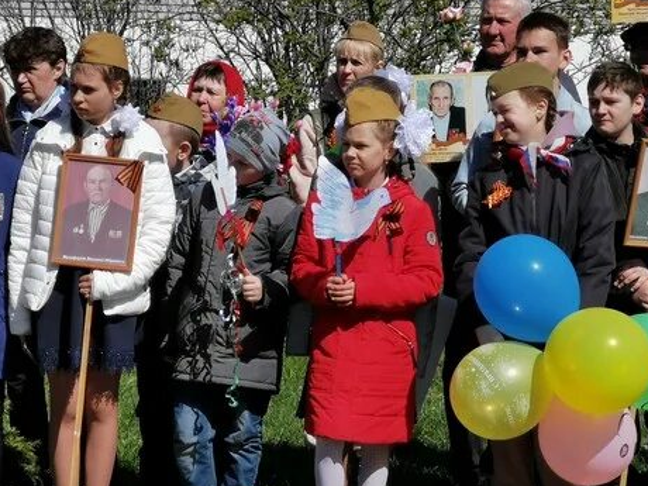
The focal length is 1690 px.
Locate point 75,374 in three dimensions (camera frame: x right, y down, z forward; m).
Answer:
(-0.97, 0.51, 6.57)

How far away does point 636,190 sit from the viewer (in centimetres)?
671

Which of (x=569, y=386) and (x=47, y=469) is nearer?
(x=569, y=386)

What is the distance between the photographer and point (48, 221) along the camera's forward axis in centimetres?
650

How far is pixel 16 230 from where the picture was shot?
6580 millimetres

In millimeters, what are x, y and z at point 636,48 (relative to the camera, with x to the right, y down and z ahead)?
(1464, -913, 7939)

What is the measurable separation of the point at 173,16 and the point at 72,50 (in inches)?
84.4

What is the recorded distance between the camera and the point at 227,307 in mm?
6769

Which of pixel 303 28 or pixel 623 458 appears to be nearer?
pixel 623 458

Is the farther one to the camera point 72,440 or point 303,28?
point 303,28

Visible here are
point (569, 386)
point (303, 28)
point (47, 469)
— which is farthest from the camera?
point (303, 28)

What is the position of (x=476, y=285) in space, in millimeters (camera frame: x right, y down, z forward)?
(564, 156, 6261)

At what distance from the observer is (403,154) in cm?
679

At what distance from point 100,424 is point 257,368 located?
0.66 metres

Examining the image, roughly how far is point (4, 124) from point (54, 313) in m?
0.82

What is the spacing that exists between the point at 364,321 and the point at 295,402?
3.54 metres

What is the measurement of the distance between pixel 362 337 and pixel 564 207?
0.92m

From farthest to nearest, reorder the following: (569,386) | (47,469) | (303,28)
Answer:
(303,28)
(47,469)
(569,386)

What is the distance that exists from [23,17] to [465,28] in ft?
17.8

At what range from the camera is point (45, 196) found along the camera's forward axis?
21.4 feet

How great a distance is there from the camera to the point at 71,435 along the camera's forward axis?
659 centimetres

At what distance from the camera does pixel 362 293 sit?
6363 millimetres

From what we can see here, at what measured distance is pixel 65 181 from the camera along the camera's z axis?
637 centimetres
